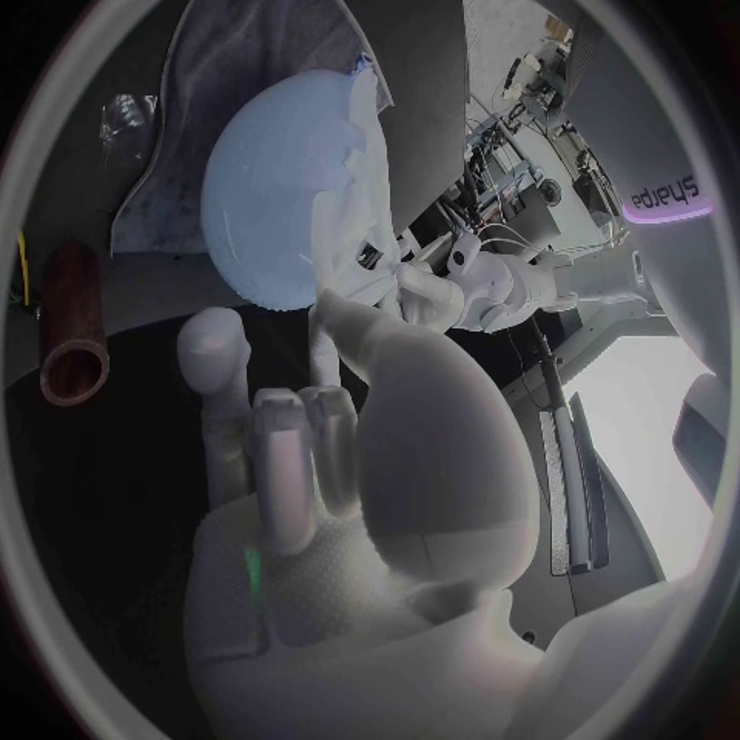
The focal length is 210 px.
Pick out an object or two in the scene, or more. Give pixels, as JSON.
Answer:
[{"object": "pale blue balloon", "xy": [270, 185]}, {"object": "brown tube", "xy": [70, 330]}, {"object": "white sheet face mask", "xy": [369, 154]}]

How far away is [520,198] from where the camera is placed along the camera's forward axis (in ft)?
3.108

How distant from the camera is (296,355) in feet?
2.866

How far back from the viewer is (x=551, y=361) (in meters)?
0.495

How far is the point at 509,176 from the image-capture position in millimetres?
878
